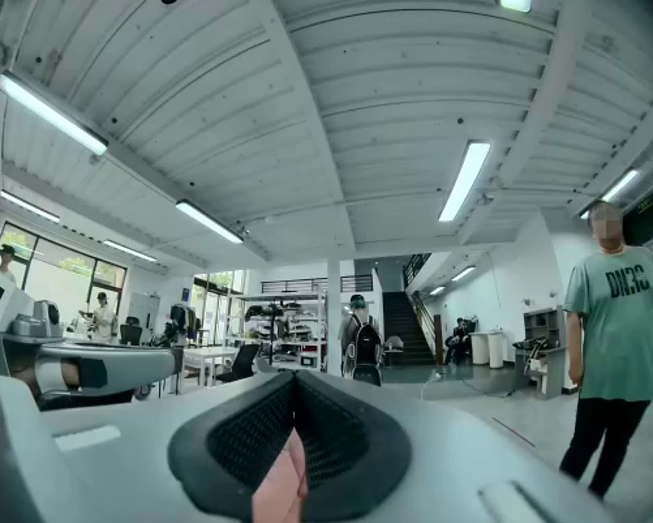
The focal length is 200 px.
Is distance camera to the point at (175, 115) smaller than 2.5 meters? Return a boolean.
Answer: true
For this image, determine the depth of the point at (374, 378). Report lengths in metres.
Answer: roughly 1.75 meters
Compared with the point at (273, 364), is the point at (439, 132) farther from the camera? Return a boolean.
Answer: false
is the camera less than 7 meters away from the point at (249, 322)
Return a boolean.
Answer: true
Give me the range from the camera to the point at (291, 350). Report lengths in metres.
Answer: roughly 3.15 meters
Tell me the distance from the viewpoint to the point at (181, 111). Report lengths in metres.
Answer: roughly 1.19 meters
